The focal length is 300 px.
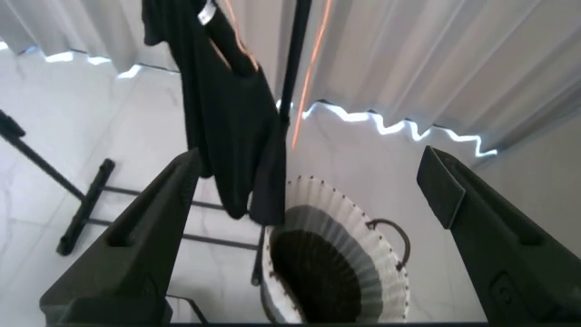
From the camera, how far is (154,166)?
1298 mm

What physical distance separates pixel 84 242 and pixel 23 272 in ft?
0.659

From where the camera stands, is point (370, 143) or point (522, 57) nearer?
point (522, 57)

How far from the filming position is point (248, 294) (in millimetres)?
1092

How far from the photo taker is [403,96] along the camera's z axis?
1432mm

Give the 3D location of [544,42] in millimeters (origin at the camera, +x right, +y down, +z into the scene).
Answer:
(989, -467, 1110)

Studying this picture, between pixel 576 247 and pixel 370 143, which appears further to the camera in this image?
pixel 370 143

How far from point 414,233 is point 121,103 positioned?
1.528 m

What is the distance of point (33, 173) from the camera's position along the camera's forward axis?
1202mm

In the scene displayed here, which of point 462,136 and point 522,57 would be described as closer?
point 522,57

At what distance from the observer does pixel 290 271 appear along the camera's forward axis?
3.372 feet

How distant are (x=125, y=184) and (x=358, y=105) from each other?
1.184 meters

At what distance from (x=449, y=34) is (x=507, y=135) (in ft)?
1.988

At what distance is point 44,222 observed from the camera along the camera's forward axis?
43.87 inches

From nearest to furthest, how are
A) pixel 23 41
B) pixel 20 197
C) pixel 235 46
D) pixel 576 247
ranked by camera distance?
pixel 235 46 < pixel 576 247 < pixel 20 197 < pixel 23 41

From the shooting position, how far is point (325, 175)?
4.613 ft

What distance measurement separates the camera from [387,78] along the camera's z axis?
1384 mm

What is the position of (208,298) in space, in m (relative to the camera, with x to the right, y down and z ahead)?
(-0.293, 0.497, 1.071)

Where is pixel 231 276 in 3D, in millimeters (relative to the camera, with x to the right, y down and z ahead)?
(-214, 432, 1116)

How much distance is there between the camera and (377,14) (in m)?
1.117

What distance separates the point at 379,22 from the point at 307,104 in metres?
0.530

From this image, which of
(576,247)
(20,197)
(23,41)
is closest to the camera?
(576,247)

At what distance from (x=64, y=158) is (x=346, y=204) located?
47.76 inches
